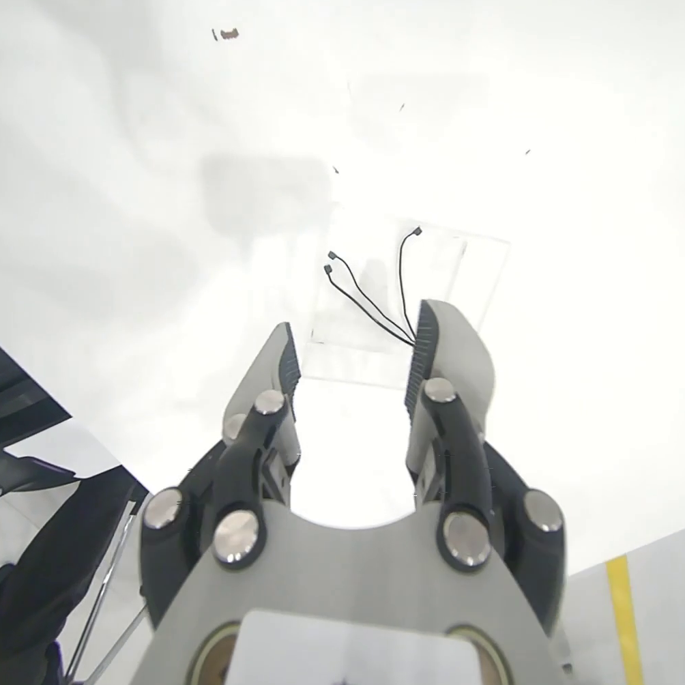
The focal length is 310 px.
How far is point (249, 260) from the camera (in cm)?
18.2
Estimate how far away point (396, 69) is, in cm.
15.5
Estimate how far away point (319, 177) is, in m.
0.170
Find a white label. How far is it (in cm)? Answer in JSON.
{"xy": [285, 658], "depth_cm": 4.5}
